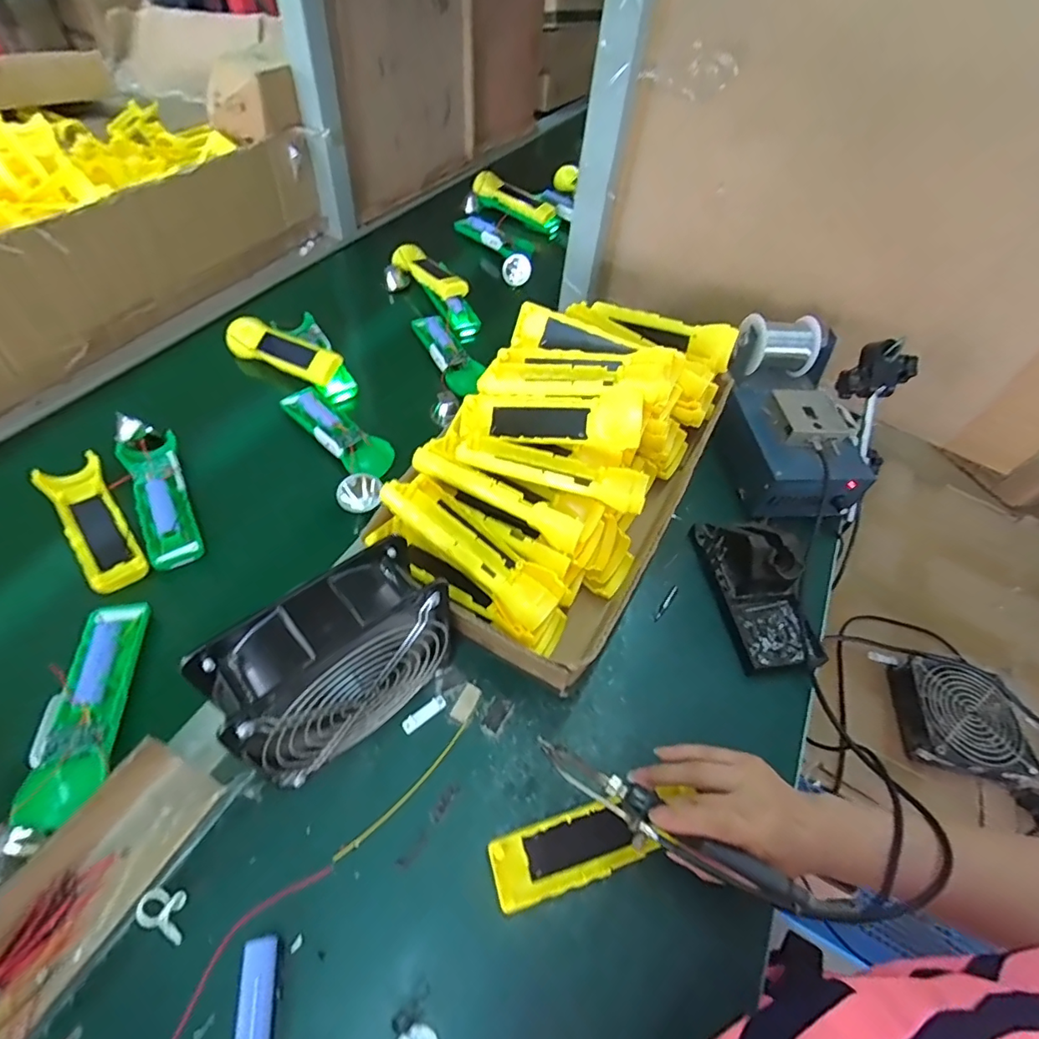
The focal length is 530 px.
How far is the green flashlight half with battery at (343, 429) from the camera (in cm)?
58.9
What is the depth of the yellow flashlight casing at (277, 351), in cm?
65.3
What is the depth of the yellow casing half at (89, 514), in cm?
49.6
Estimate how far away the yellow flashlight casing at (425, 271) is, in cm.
78.2
